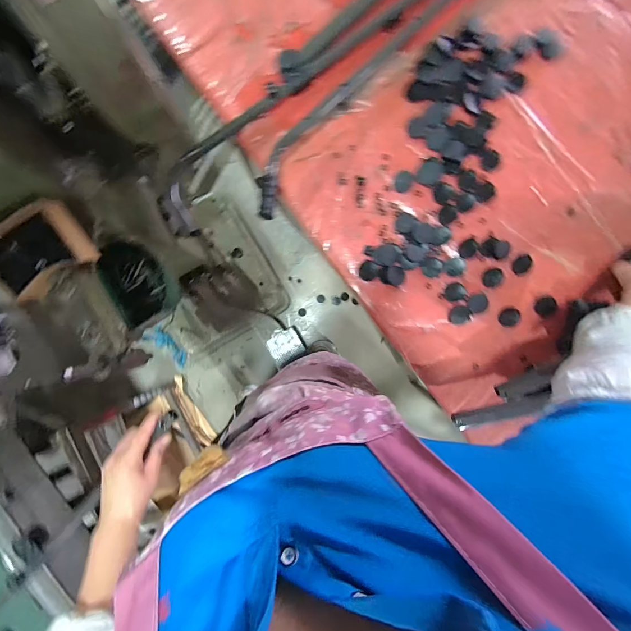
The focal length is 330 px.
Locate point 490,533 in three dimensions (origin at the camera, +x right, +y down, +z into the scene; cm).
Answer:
(10.1, 12.7, 18.8)

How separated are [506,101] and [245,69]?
1.455ft

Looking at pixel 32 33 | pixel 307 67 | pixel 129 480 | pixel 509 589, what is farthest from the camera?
pixel 307 67

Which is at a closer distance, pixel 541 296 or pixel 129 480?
pixel 129 480

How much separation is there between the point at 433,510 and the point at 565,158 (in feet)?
2.05

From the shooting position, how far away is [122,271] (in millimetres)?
588

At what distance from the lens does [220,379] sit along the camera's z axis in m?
1.39

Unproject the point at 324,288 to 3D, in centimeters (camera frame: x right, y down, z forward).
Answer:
(3.4, -11.0, 138.9)

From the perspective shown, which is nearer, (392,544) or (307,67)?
(392,544)

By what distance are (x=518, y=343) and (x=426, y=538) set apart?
469 mm

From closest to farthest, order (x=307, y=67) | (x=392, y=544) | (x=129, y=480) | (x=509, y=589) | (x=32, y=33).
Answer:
(x=509, y=589) → (x=392, y=544) → (x=32, y=33) → (x=129, y=480) → (x=307, y=67)

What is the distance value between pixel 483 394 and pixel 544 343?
0.13 m

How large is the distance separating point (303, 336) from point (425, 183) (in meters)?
0.93

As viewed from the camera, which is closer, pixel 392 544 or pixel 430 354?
pixel 392 544

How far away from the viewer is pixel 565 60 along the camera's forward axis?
0.56 metres

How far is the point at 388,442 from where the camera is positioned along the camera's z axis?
0.811ft

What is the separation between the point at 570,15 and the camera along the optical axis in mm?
562

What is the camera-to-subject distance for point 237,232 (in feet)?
4.17

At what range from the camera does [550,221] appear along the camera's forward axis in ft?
1.86

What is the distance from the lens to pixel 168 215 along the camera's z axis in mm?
907

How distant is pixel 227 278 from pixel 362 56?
0.85 m

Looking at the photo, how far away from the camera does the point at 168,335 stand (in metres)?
1.33

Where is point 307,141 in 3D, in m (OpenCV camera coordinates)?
(-0.014, -0.292, 0.557)
